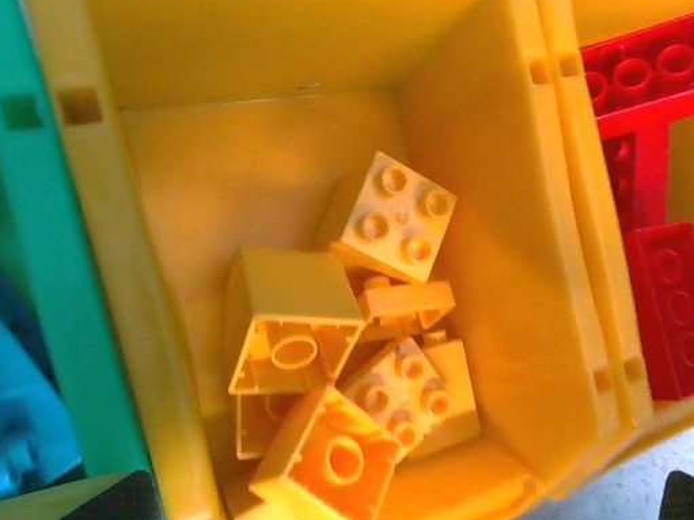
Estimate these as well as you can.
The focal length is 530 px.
Measured from the camera, the green tray seen at 42,255 is 9.7 centimeters away.
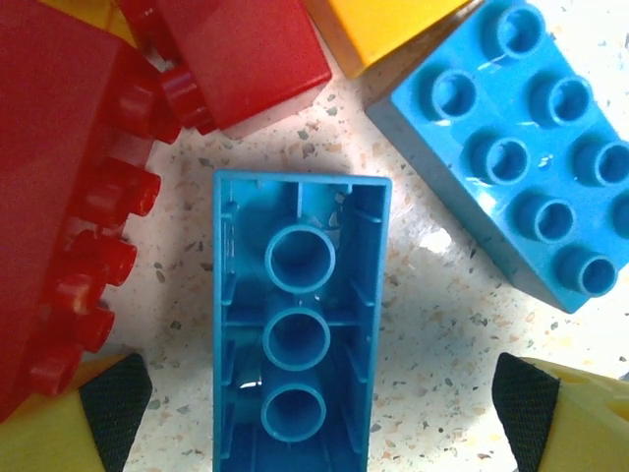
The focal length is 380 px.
Measured from the camera, the large red brick seen at 59,177 is 5.7 centimeters away.
